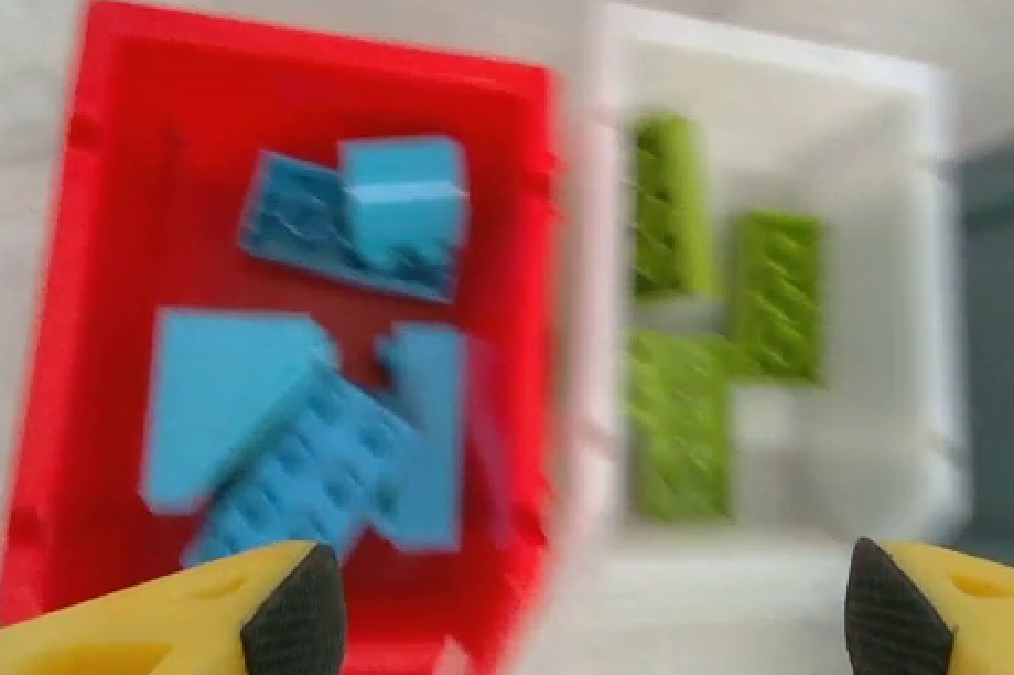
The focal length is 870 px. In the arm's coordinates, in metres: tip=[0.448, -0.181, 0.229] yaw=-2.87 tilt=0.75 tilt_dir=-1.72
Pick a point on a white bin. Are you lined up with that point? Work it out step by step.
White bin: pixel (768, 49)
Where the gripper would land if it went straight down: (388, 504)
Offset right in the image ≈ 0.103 m
Offset up in the image ≈ 0.134 m
Image right, in the arm's axes = (cos(yaw), sin(yaw)) = (cos(-2.87), sin(-2.87)) = (-0.963, -0.268)
Image up, in the arm's axes = (-sin(yaw), cos(yaw)) = (0.268, -0.963)
Move = offset right * image right + offset up * image up = 0.103 * (-0.963, -0.268) + 0.134 * (0.268, -0.963) = (-0.063, -0.157) m
Goal = tip + move = (0.448, -0.181) + (-0.063, -0.157) = (0.385, -0.338) m
Distance to move = sqrt((-0.063)^2 + (-0.157)^2) = 0.169 m
Lined up (within 0.02 m)? 0.169 >= 0.02, so no
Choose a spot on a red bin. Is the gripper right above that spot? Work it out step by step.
Red bin: pixel (316, 38)
Where the gripper would land if it went straight down: (388, 504)
Offset right in the image ≈ -0.029 m
Offset up in the image ≈ 0.119 m
Image right, in the arm's axes = (cos(yaw), sin(yaw)) = (cos(-2.87), sin(-2.87)) = (-0.963, -0.268)
Image up, in the arm's axes = (-sin(yaw), cos(yaw)) = (0.268, -0.963)
Move = offset right * image right + offset up * image up = -0.029 * (-0.963, -0.268) + 0.119 * (0.268, -0.963) = (0.060, -0.107) m
Goal = tip + move = (0.448, -0.181) + (0.060, -0.107) = (0.508, -0.288) m
Distance to move = sqrt(0.060^2 + (-0.107)^2) = 0.123 m
Lined up (within 0.02 m)? 0.123 >= 0.02, so no
